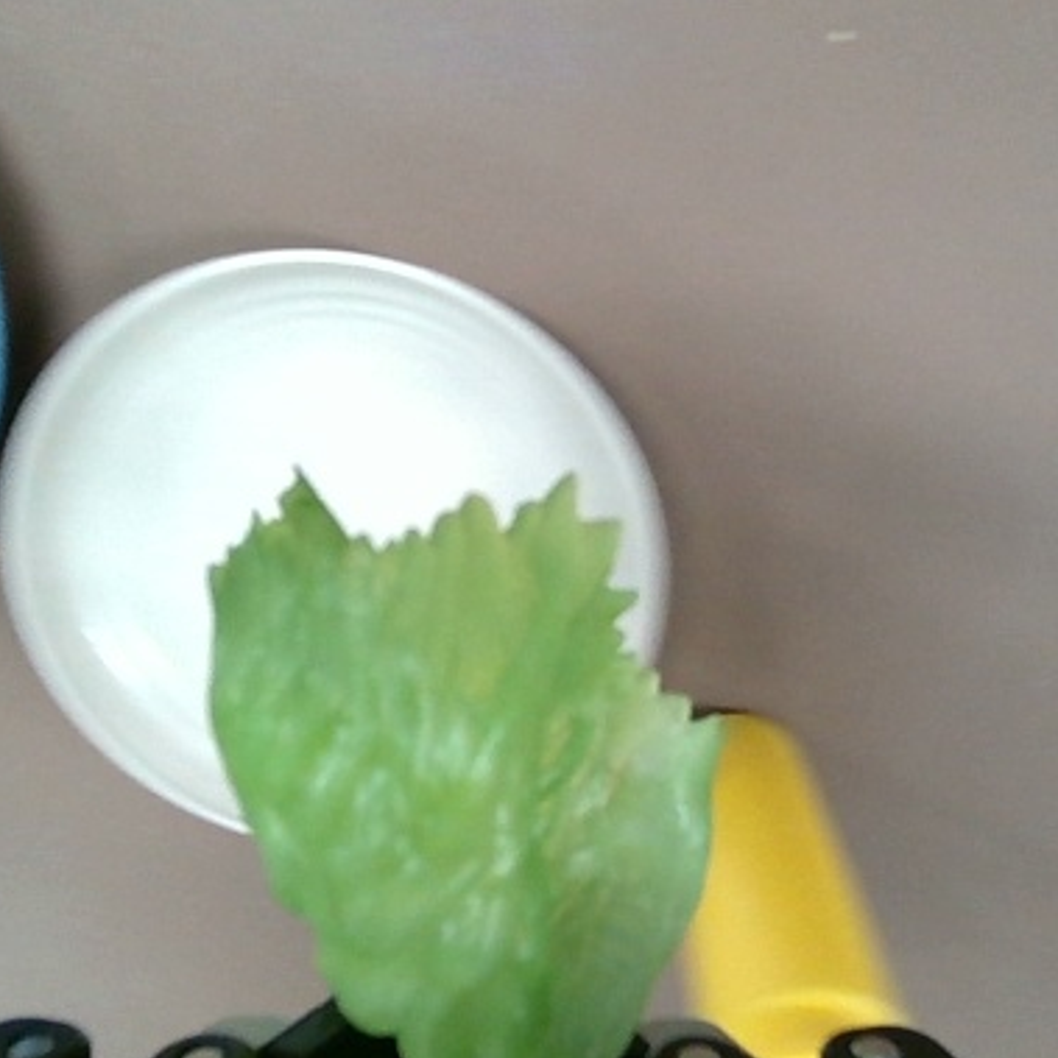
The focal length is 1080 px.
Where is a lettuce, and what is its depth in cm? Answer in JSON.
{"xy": [467, 799], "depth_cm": 11.1}
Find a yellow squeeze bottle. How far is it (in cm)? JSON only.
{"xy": [791, 889], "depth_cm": 28.9}
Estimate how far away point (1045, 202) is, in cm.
30.8
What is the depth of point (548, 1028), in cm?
10.9
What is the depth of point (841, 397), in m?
0.332
